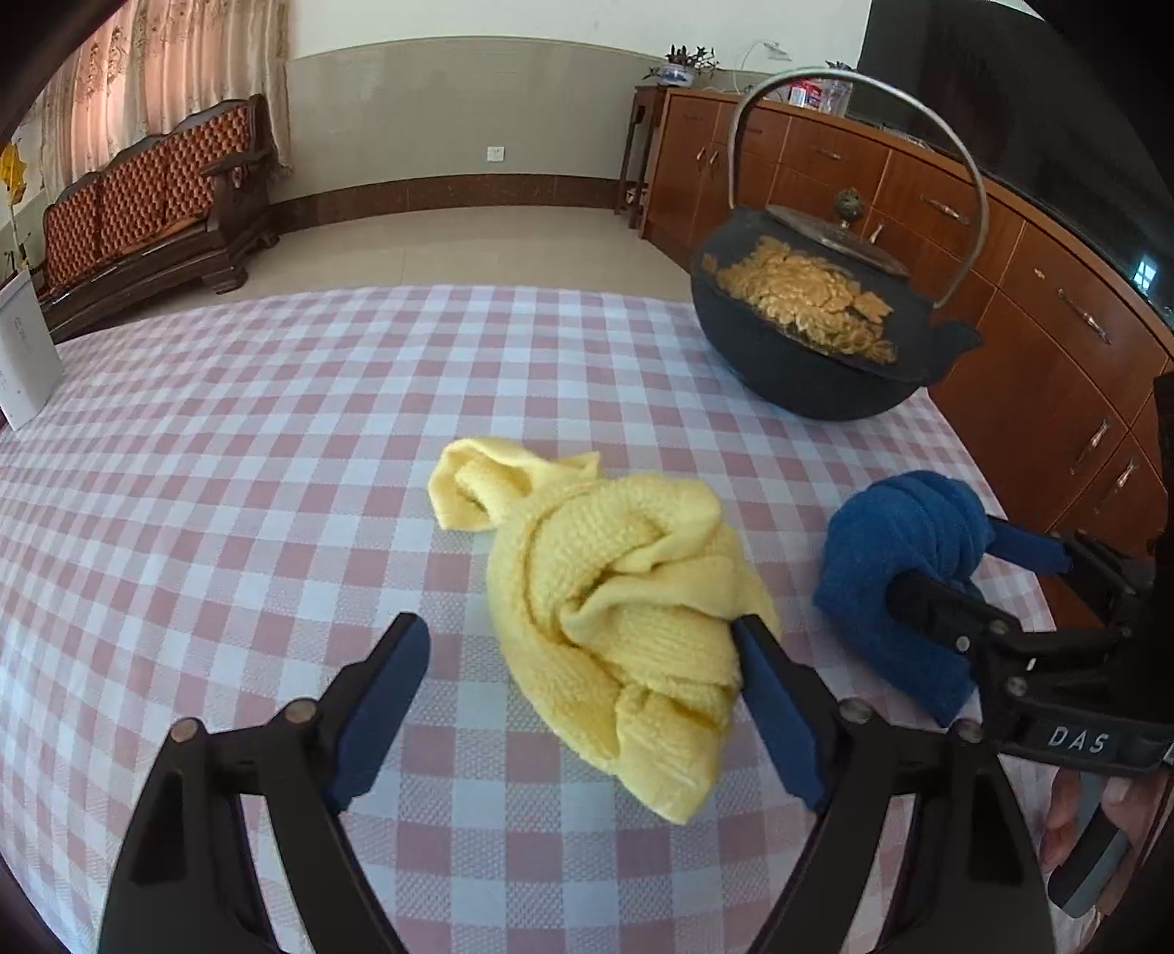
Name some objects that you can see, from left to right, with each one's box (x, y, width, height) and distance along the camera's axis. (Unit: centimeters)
1. yellow towel: [429, 438, 350, 385], 9.1 cm
2. wooden cabinet: [646, 95, 74, 152], 122.8 cm
3. wooden cabinet: [690, 142, 86, 108], 103.3 cm
4. black teapot: [691, 68, 298, 352], 16.1 cm
5. wooden cabinet: [770, 165, 97, 69], 92.4 cm

